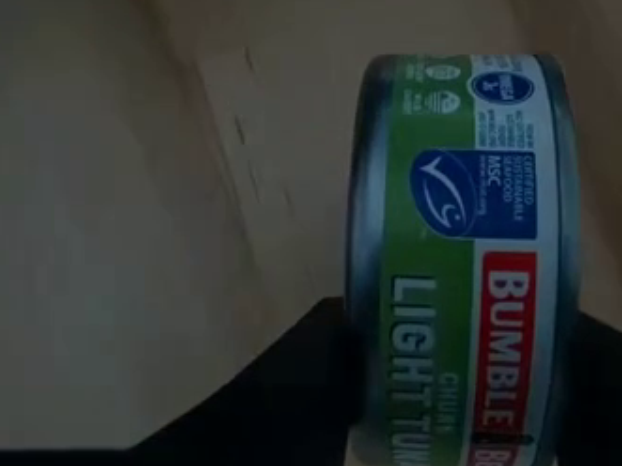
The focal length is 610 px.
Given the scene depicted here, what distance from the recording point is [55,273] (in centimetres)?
18.7

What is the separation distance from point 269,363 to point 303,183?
0.384 ft

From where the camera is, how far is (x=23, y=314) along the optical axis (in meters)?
0.186

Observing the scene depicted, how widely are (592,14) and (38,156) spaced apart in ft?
0.609

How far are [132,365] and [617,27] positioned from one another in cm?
19.2

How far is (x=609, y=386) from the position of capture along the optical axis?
7.2 cm

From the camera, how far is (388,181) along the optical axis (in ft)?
0.291

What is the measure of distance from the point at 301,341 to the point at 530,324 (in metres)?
0.032

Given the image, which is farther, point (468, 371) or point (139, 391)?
point (139, 391)

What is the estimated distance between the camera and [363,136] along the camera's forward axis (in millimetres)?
94

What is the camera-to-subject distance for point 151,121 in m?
0.193

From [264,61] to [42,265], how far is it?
0.089 meters

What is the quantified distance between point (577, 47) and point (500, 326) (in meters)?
0.153

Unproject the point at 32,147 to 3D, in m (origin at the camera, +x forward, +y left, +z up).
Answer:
(0.192, 0.081, 0.025)

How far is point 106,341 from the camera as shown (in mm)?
185

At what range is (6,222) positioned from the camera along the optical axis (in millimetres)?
189

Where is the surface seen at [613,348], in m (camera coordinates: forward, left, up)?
(0.078, -0.041, -0.016)

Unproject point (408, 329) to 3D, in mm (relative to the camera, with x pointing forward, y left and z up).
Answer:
(86, -14, -14)

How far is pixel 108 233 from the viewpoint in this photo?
0.189 meters

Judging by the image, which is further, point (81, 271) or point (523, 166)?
point (81, 271)

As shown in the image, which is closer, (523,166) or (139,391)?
(523,166)
